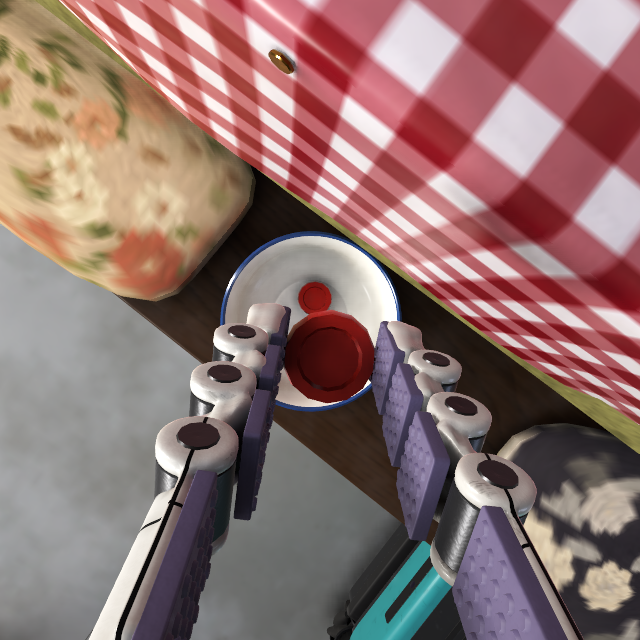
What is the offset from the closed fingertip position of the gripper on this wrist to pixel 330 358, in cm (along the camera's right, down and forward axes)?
(0.0, -0.2, 1.5)

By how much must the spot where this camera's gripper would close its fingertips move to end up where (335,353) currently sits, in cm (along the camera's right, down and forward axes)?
(0.1, -0.4, 1.5)

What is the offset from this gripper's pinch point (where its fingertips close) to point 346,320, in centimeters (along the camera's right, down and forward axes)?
(0.5, -1.5, 1.3)

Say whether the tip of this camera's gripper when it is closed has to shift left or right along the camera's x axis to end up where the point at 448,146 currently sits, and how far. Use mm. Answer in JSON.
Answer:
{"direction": "right", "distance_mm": 35}

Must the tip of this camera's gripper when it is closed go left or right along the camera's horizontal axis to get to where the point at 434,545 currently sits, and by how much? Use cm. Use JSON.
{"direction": "right", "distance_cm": 2.0}

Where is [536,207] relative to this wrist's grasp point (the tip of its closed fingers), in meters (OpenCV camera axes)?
(0.063, -0.050, 0.003)

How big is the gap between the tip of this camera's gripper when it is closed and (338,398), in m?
0.019

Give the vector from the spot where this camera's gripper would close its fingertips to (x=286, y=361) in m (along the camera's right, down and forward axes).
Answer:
(-0.015, -0.002, 0.013)

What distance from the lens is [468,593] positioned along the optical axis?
88mm

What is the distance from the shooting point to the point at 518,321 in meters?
0.282

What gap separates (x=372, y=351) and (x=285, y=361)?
0.029m

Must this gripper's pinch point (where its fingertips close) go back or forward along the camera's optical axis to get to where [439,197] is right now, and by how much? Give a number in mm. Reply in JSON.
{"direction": "forward", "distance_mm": 37}

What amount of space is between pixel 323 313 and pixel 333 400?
29 millimetres

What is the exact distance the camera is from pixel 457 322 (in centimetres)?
47.0

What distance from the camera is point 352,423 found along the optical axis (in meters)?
0.476

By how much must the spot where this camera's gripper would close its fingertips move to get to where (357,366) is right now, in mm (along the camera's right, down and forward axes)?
(9, 0, 16)

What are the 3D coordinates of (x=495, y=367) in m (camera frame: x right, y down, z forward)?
(0.170, 0.046, 0.477)

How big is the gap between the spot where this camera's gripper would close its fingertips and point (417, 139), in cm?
7.6

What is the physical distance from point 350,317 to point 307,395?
0.030 metres

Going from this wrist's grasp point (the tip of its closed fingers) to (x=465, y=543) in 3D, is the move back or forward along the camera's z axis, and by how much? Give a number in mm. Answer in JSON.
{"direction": "back", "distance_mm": 55}
